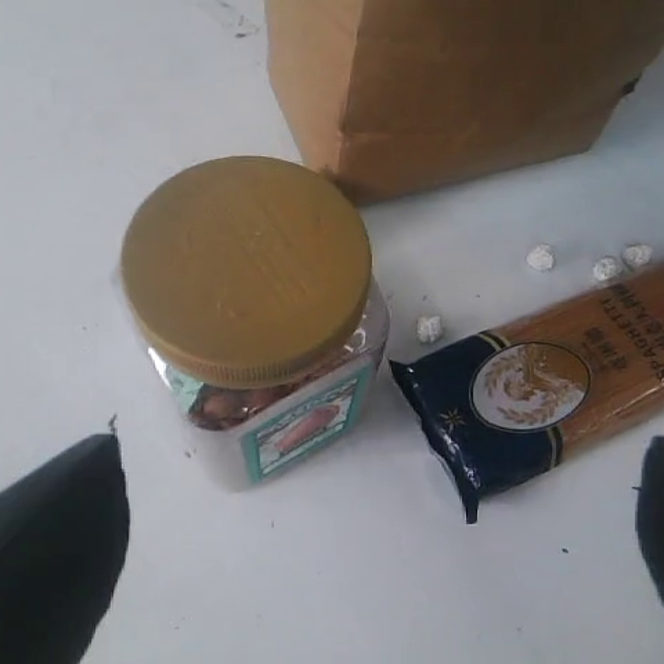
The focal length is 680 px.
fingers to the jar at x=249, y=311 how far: 14.1 cm.
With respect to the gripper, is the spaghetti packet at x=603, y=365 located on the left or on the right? Right.
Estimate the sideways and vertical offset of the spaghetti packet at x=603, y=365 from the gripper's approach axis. 13.1 cm to the right and 10.5 cm down.
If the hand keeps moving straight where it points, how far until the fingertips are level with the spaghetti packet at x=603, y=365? 26.4 cm.
